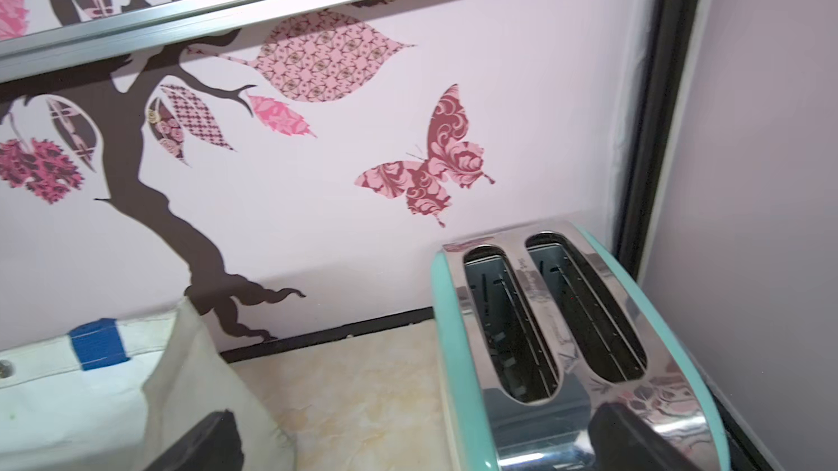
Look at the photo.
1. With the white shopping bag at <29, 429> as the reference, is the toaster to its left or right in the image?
right
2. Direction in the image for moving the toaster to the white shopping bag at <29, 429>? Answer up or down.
down
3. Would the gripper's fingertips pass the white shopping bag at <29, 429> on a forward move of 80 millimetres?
no
